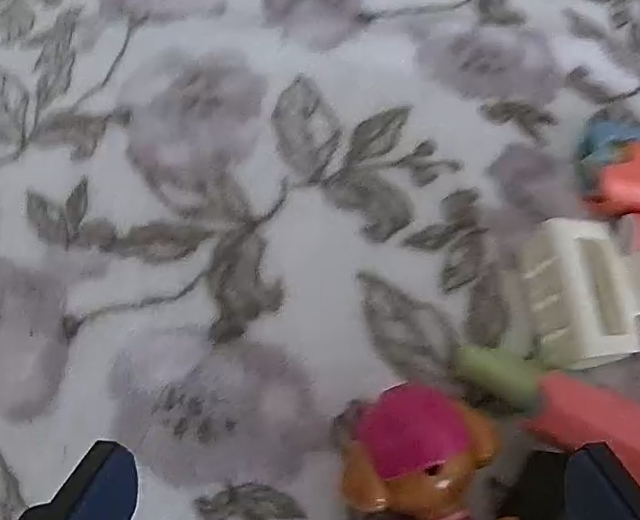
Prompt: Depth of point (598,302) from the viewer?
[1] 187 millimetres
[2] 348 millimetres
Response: 1

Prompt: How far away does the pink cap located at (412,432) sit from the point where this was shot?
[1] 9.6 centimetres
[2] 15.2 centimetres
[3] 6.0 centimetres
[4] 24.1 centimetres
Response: 2

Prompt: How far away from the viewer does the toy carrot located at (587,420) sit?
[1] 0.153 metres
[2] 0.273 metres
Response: 1

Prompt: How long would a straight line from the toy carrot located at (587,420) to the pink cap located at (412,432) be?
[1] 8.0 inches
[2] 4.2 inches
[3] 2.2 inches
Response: 3

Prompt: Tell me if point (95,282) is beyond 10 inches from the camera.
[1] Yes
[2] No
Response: 2

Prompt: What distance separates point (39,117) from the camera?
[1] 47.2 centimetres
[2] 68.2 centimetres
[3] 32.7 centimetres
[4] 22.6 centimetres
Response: 4

